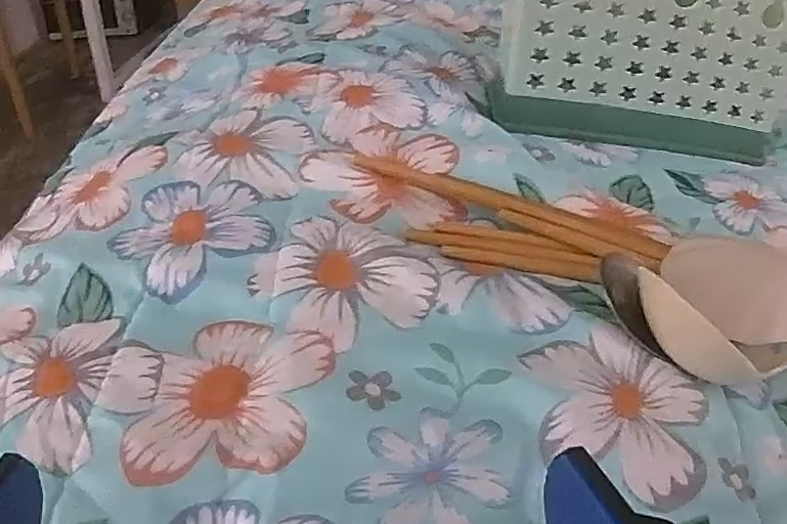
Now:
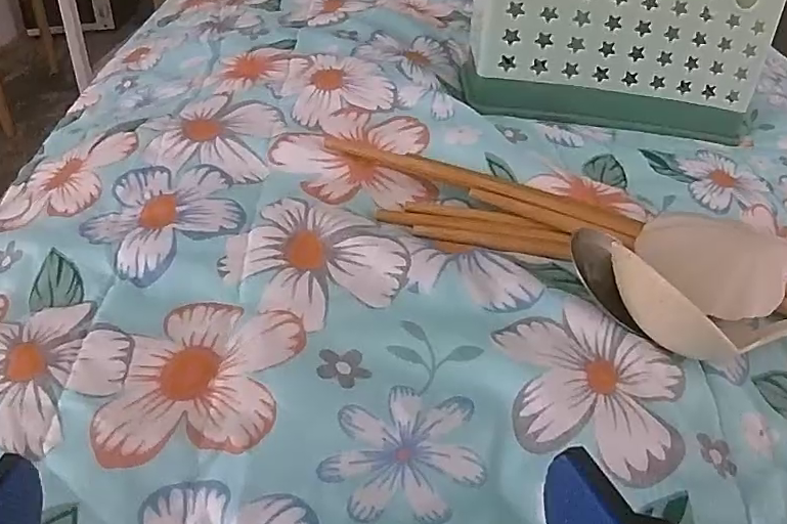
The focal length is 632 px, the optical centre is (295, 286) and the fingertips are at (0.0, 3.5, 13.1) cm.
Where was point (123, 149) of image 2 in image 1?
[152, 163]
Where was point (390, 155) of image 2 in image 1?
[419, 173]
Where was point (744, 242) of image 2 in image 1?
[767, 264]
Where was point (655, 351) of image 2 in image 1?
[679, 375]
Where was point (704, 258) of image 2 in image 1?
[728, 282]
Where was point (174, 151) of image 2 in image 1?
[204, 166]
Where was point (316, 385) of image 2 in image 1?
[346, 406]
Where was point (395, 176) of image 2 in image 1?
[424, 195]
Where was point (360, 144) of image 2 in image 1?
[390, 162]
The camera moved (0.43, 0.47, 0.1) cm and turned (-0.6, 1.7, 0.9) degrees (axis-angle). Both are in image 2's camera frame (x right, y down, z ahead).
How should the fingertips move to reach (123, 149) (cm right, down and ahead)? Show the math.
In image 1: (152, 163)
Lens distortion: small
With the camera's turn undone = (152, 163) rotated by (0.6, -1.7, -0.9) degrees = (130, 158)
Shift in y = 158 - 149 = 9 px, too small to triangulate
Depth ≈ 28.2 cm
Right of the camera ≈ -8.0 cm
Down from the camera ≈ -6.4 cm
From the fingertips = (right, down, depth) - fingertips = (-8.0, -6.4, 28.2) - (0.0, 3.5, 13.1) = (-8.0, -9.9, 15.1) cm
If I closed now, would that point be between the fingertips? no
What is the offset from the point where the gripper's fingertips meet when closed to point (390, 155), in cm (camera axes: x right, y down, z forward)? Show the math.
In image 1: (419, 173)
Lens distortion: too large to triangulate
Depth ≈ 27.4 cm
Right of the camera = (x - centre x) × depth / focal length = (390 - 295) × 27.4 / 632 = 4.1 cm
Down from the camera = (y - centre y) × depth / focal length = (155 - 286) × 27.4 / 632 = -5.7 cm
From the fingertips = (right, down, depth) - fingertips = (4.1, -5.7, 27.4) - (0.0, 3.5, 13.1) = (4.1, -9.2, 14.3) cm
If I closed now, would that point be between the fingertips? no
